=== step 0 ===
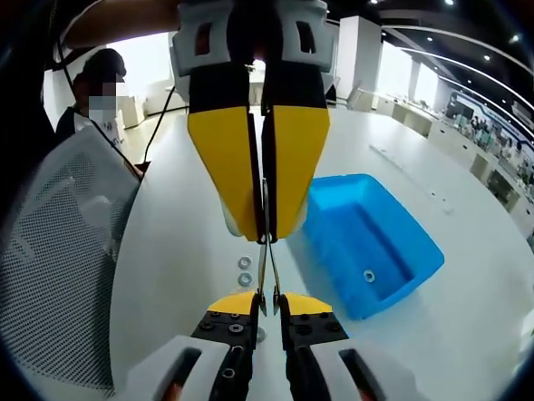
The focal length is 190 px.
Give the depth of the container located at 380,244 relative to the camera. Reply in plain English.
Looks like 0.214 meters.

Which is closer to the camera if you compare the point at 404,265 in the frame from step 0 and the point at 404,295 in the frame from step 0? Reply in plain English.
The point at 404,295 in the frame from step 0 sits closer.

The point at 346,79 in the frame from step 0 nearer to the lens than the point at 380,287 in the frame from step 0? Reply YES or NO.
NO.

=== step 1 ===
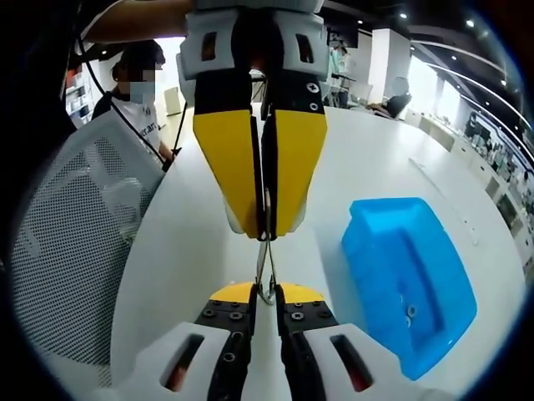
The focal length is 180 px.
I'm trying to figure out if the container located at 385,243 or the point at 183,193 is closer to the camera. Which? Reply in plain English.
It's the container located at 385,243.

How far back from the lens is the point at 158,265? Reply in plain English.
I'd estimate 0.152 meters.

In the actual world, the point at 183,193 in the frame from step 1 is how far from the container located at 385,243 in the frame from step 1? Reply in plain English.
Around 0.276 meters.

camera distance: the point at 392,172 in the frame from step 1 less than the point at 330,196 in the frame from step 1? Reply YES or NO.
NO.

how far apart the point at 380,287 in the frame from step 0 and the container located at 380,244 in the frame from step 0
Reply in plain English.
0.064 meters

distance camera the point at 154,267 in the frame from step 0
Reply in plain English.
Roughly 0.183 meters.

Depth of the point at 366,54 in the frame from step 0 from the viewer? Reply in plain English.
About 2.786 meters from the camera.

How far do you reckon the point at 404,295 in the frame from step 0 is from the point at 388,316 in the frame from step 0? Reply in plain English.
I'd say 0.054 meters.

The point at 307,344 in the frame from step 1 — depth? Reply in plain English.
Its depth is about 0.048 meters.

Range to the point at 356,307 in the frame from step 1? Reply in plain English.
The point at 356,307 in the frame from step 1 sits about 0.127 meters away.

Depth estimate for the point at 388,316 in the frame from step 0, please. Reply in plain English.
I'd say 0.141 meters.

